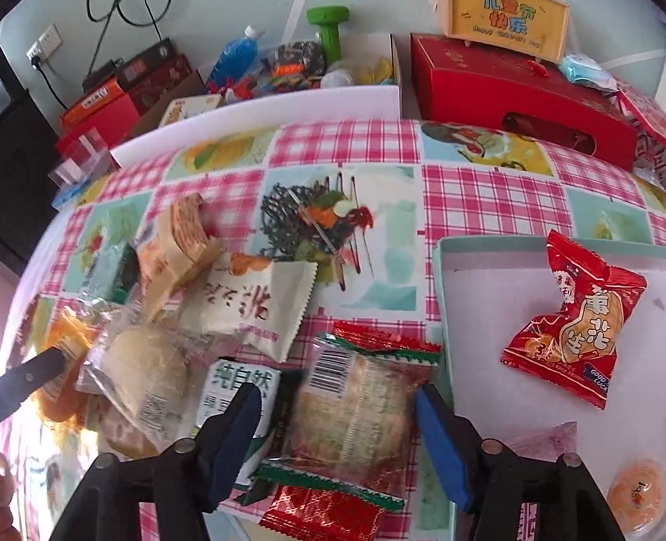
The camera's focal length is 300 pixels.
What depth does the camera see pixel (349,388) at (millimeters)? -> 119 mm
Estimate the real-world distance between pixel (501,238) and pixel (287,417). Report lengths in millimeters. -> 148 mm
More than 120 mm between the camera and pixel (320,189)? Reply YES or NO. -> YES
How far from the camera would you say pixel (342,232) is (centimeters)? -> 19.9 cm
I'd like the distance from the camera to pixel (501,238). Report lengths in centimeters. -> 14.8 cm
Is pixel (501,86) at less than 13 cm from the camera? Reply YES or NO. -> NO
